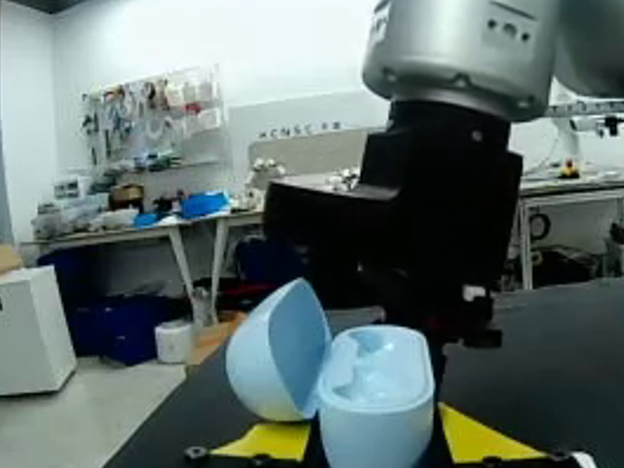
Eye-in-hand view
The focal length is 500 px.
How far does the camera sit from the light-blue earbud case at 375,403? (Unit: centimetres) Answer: Somewhere near 9.5 centimetres.
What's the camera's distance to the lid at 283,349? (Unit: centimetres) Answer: Approximately 10.4 centimetres.
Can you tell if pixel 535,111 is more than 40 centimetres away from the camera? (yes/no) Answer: no
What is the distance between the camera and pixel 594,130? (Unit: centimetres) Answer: Estimated at 231.3 centimetres.
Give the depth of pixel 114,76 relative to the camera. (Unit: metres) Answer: Around 3.349 metres.
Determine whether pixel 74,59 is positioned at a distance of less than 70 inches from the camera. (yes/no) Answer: no
